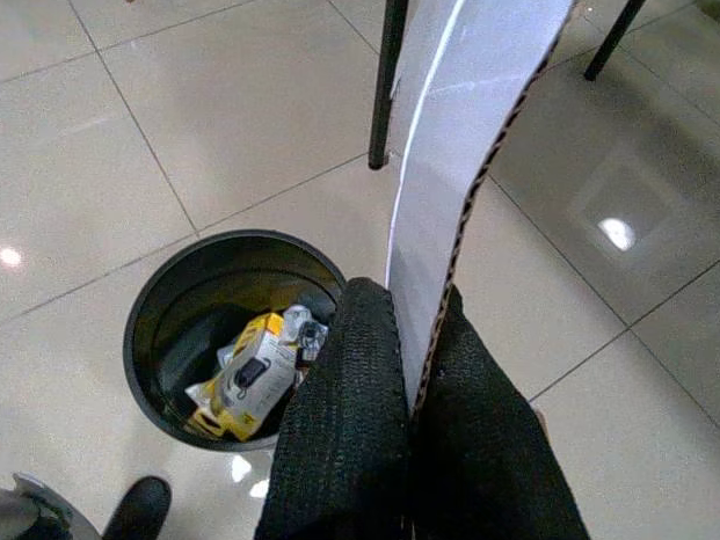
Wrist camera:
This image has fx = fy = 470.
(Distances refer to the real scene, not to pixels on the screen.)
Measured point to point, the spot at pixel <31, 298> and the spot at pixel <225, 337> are 13 inches apart.
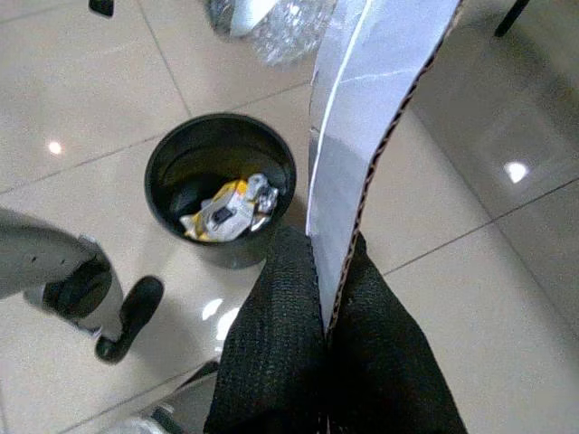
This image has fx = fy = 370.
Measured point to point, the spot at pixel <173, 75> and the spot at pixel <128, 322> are 24 inches apart.
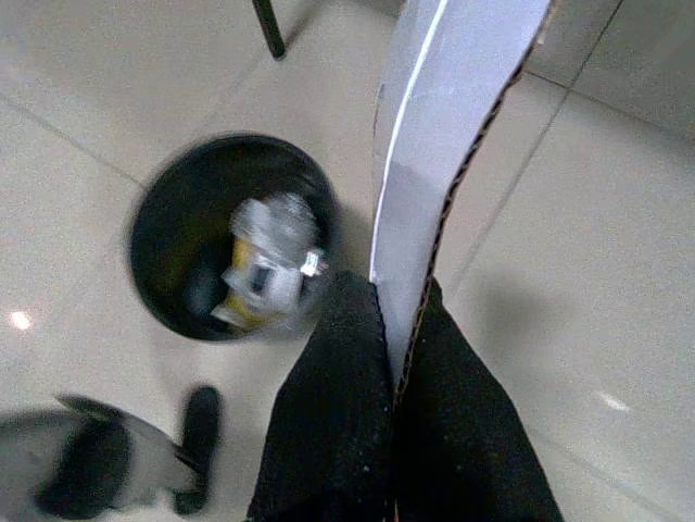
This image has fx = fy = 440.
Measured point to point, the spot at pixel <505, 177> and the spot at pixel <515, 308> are 9 inches apart.
